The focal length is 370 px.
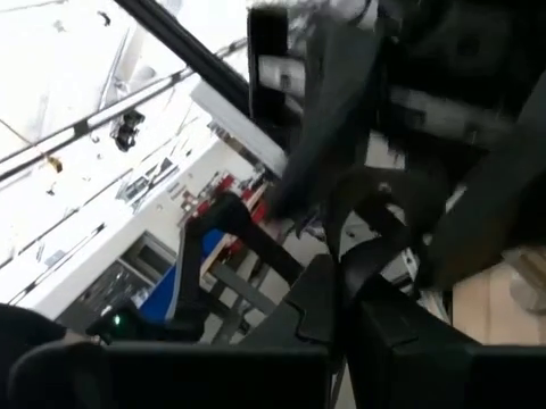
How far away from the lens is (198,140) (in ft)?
15.417

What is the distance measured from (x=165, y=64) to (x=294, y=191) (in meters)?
3.886

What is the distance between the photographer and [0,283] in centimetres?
391.3

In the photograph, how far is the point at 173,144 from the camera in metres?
4.638

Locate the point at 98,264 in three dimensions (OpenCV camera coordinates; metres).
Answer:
(-1.905, 0.656, 4.202)

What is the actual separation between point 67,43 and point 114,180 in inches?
66.78

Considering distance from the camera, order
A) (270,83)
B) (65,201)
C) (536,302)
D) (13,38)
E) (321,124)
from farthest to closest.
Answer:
(65,201), (13,38), (536,302), (270,83), (321,124)

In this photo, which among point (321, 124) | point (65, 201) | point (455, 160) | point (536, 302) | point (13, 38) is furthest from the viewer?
point (65, 201)

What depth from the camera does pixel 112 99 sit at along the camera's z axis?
3677 mm

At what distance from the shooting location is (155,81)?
11.787 ft

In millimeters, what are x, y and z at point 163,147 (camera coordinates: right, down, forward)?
(-1320, -696, 4608)

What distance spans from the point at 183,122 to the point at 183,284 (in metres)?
4.272

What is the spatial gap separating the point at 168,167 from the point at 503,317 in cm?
440.2

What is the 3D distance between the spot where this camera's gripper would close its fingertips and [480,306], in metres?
0.551

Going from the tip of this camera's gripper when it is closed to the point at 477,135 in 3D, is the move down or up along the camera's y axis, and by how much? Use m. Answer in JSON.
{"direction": "up", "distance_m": 0.044}

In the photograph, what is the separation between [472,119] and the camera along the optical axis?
128 millimetres

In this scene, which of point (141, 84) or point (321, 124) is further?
point (141, 84)

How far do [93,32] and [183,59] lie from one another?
3123 millimetres

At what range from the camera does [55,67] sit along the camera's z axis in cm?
298.8

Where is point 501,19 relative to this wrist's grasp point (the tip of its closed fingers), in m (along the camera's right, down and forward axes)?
(0.056, -0.080, 0.008)

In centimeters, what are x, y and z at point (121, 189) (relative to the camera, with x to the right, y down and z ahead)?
(-174.3, -17.7, 441.7)

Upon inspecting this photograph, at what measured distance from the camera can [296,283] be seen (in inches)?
3.28

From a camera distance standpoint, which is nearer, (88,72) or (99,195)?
(88,72)

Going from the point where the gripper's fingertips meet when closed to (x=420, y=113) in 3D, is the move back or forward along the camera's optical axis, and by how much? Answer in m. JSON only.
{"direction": "forward", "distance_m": 0.030}

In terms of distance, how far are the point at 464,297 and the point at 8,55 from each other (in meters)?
3.068

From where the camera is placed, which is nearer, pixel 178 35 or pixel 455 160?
pixel 455 160

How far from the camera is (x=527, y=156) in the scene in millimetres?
90
